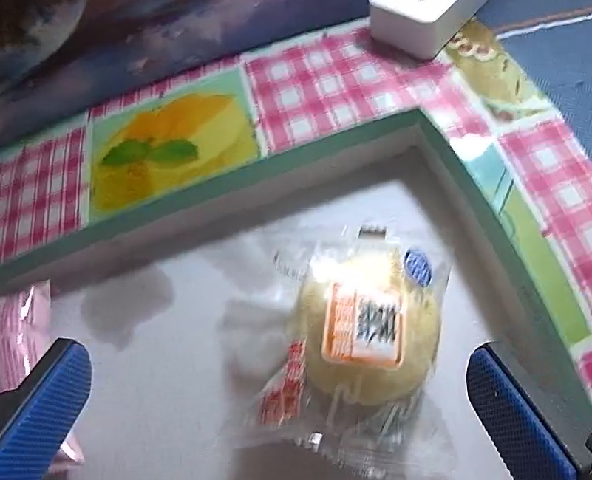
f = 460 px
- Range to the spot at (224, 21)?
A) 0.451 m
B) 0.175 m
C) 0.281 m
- C
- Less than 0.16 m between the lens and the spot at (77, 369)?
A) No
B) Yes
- B
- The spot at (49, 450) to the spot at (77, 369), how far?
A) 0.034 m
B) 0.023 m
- B
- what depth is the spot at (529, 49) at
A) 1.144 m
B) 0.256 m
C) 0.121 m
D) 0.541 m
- B
